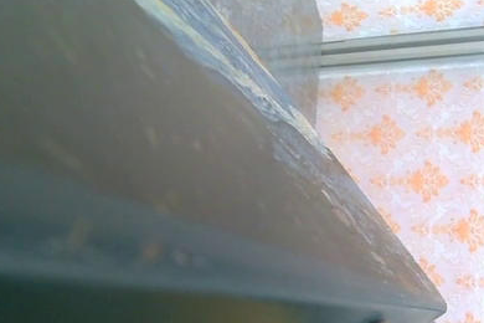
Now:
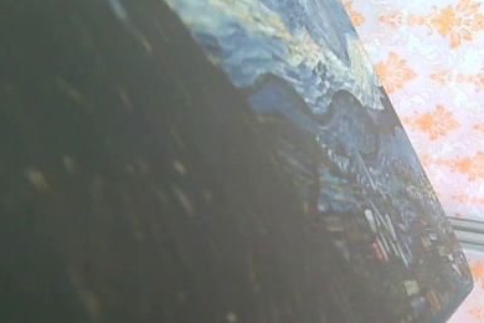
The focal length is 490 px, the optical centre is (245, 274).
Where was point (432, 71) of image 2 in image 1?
out of view
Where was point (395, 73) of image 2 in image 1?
out of view
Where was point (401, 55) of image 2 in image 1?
out of view
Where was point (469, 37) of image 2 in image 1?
out of view
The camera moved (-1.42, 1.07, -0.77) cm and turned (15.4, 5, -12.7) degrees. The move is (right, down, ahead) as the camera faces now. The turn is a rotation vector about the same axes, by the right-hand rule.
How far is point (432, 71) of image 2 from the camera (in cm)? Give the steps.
In image 1: out of view, so can't triangulate
Depth ~ 54.9 cm
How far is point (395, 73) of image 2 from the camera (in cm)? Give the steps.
In image 1: out of view, so can't triangulate
Depth ~ 56.6 cm
